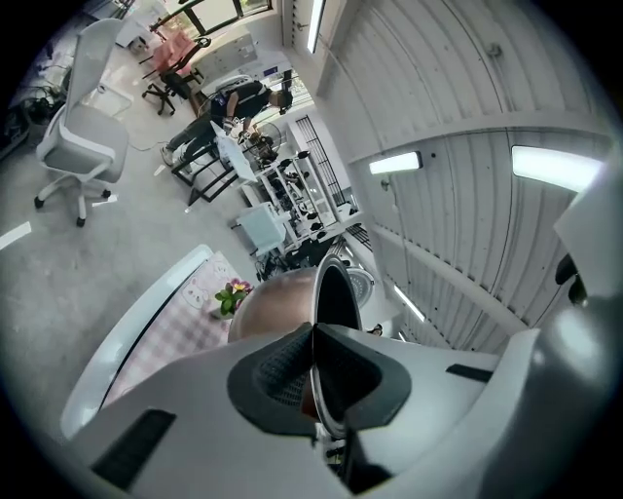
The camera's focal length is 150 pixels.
Q: need distance the surface at (409,220) to the surface at (383,288)
Use cm. Reply in plain English.
A: That's roughly 259cm.
Q: Depth order question: does the surface at (226,253) come after the surface at (409,220) going away from the camera? Answer yes or no.
A: No.
Q: How far away from the viewer does the surface at (335,211) sit? Use cm. Reply in plain English.
A: The camera is 370cm from the surface at (335,211).
Q: In this image, is the surface at (383,288) over 270cm away from the camera? Answer yes or no.
A: Yes.
